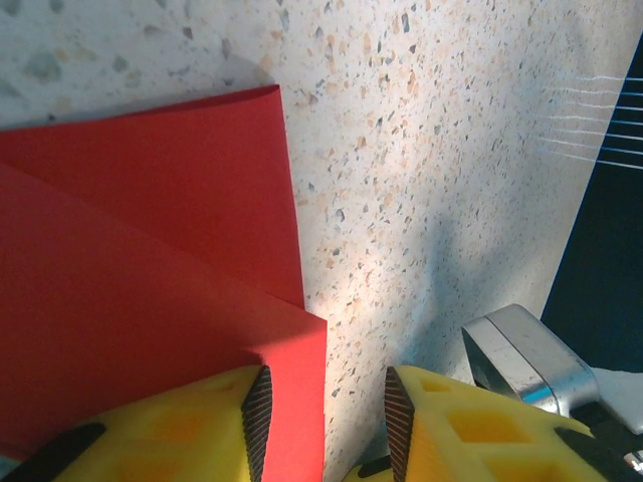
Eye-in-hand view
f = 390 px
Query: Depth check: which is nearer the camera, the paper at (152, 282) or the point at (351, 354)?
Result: The paper at (152, 282)
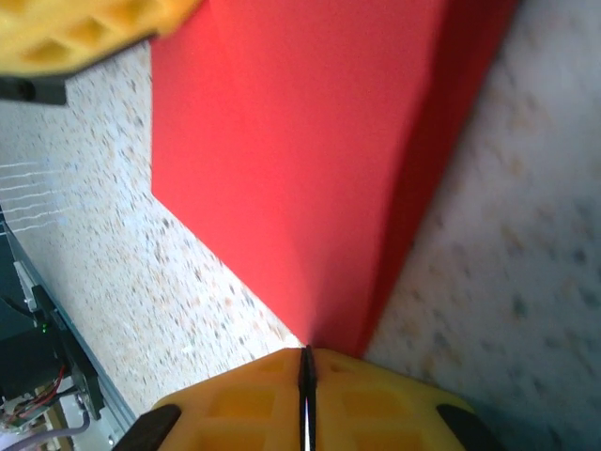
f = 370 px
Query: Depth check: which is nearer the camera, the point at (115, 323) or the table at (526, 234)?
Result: The table at (526, 234)
